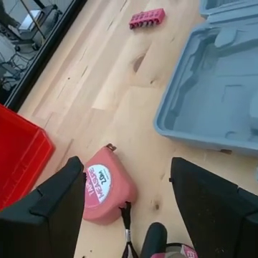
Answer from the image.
How far do you have to raise or lower the gripper, in its own frame, to point straight at the pink tape measure at x=106, y=190? Round it.
down 2 inches
Left or right of the gripper: the pink tape measure at x=106, y=190?
left
I need the approach-axis distance from the fingertips to the pink tape measure at x=106, y=190. Round it.
~3 inches
